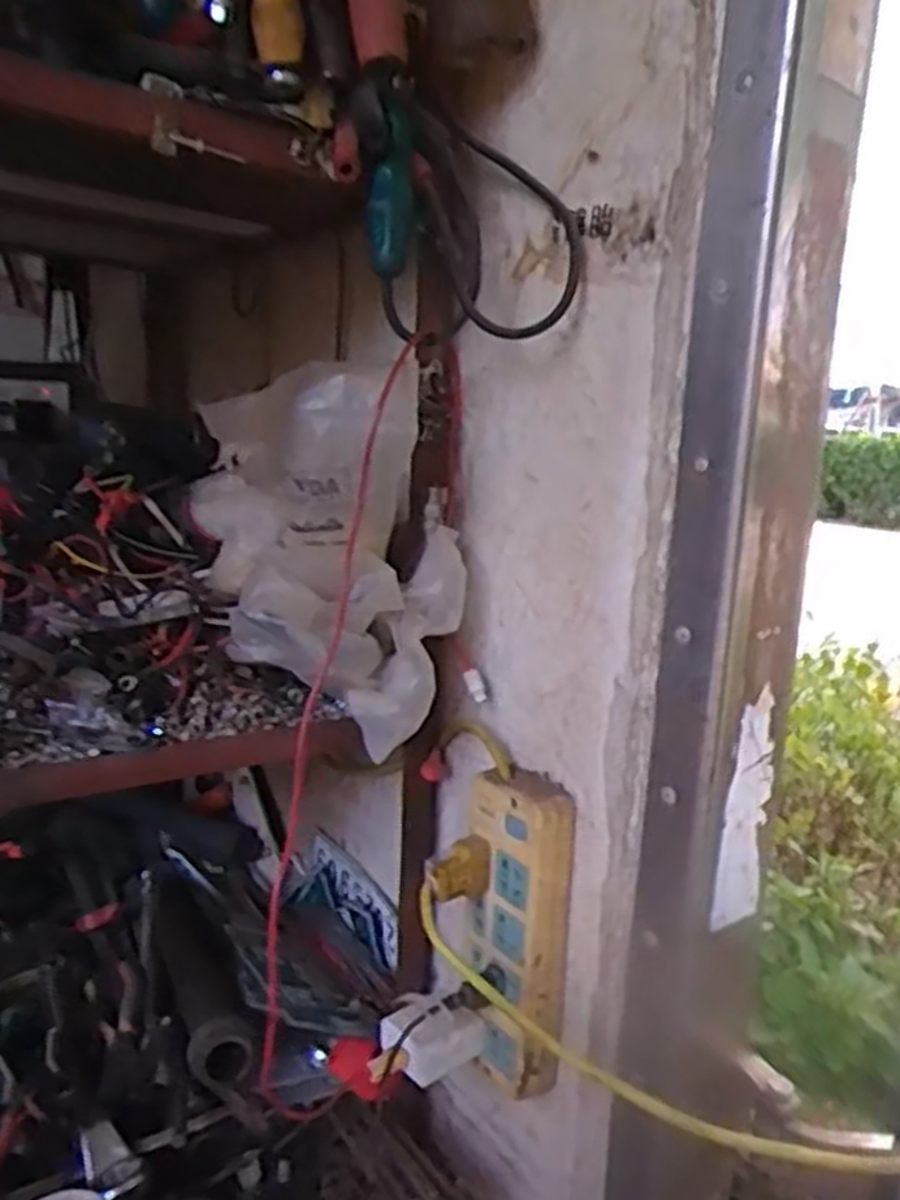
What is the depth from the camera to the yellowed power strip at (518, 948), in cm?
67.2
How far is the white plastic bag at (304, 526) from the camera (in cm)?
65.4
